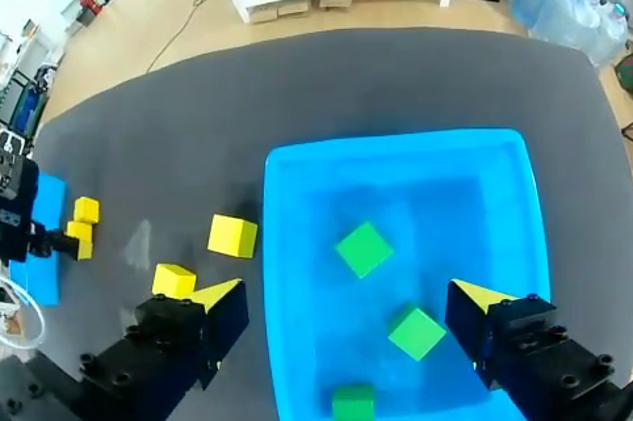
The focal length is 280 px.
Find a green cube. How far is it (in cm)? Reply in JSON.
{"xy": [364, 248], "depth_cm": 18.3}
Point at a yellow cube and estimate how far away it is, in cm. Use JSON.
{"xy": [233, 236], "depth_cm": 20.1}
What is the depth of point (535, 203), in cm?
14.7
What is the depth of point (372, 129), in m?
0.247
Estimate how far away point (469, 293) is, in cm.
9.0
